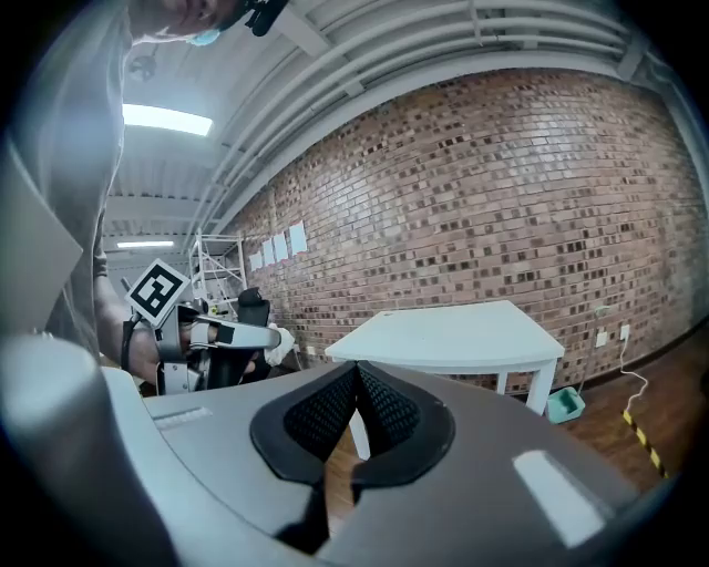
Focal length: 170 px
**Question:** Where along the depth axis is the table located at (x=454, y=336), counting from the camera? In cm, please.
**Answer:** About 54.8 centimeters

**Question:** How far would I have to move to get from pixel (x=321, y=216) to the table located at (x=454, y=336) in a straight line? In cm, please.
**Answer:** About 129.3 centimeters

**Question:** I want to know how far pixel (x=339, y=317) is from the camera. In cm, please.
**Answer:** About 136.8 centimeters

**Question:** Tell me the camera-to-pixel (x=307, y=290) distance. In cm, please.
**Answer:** About 153.2 centimeters

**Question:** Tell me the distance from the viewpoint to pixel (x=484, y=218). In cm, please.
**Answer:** About 77.9 centimeters

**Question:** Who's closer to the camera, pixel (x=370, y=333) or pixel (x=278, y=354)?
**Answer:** Pixel (x=278, y=354)

